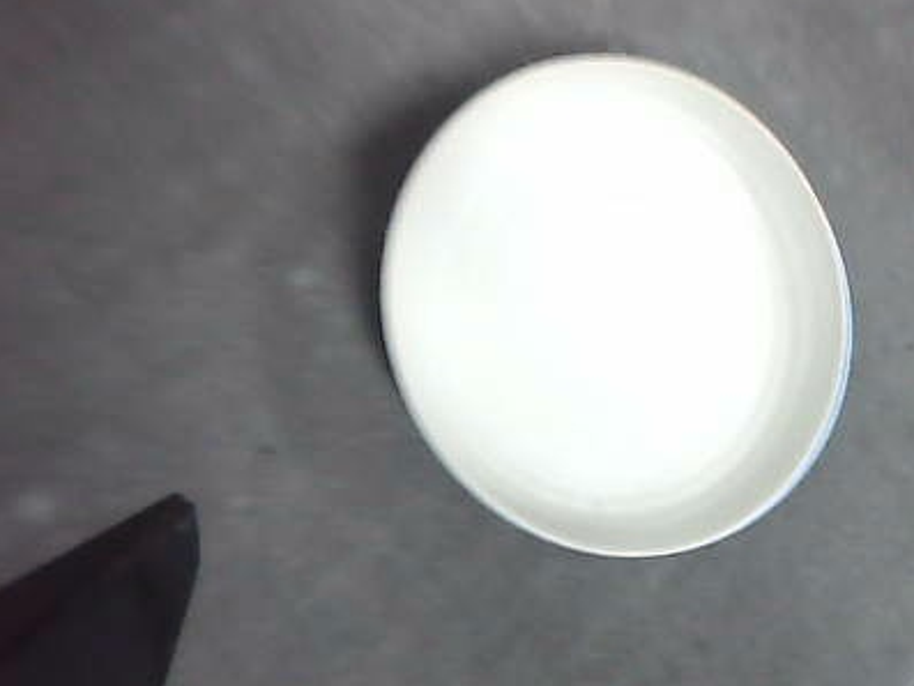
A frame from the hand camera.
the white plate_width (m) ... 0.197
the white plate depth estimate (m) ... 0.443
